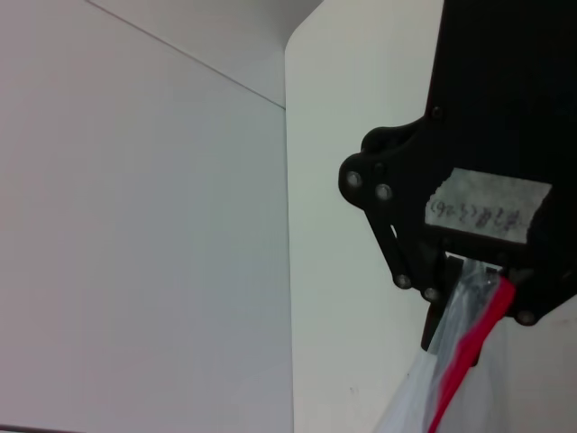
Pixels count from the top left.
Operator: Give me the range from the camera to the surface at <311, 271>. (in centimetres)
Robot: 24.0 cm
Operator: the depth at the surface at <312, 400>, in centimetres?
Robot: 22.3 cm
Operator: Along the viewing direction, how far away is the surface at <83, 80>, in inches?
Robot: 8.6 in
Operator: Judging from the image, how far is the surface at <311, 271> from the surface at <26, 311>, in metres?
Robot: 0.113 m
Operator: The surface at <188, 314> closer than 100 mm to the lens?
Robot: No
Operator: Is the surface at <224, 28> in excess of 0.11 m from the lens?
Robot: Yes
